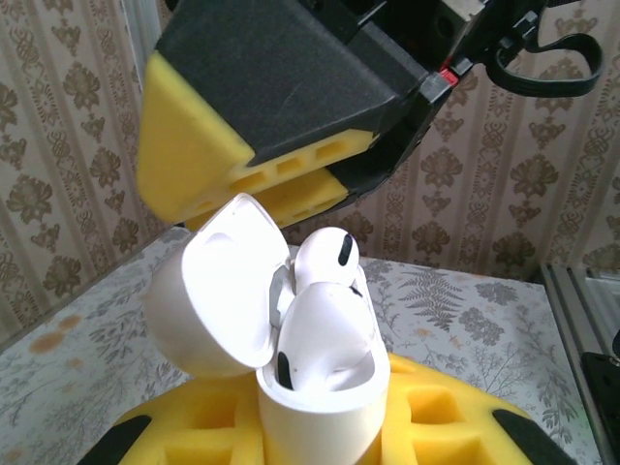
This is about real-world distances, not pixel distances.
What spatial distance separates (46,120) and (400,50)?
24.80 inches

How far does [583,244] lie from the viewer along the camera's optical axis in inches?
24.09

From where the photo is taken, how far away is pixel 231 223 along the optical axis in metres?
0.070

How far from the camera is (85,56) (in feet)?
1.947

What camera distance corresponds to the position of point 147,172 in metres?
0.099

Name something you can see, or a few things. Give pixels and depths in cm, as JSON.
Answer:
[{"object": "white charging case", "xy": [325, 396], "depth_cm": 5.1}]

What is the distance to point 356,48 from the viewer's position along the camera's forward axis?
3.56 inches

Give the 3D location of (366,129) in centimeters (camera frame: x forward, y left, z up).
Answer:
(9.3, -1.3, 2.6)

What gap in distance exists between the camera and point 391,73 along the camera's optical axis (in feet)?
0.293

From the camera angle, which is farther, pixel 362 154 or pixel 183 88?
pixel 362 154

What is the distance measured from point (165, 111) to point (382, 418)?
78 millimetres

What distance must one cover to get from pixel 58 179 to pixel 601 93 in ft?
2.631

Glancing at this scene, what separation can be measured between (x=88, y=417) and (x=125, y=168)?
44.8 cm

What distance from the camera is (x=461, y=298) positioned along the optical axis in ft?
1.887

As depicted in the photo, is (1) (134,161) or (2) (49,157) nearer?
(2) (49,157)

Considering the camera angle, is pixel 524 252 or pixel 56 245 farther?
pixel 524 252

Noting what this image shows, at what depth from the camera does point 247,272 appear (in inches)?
2.54

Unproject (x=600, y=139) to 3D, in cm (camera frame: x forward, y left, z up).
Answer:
(53.7, -41.3, 13.5)
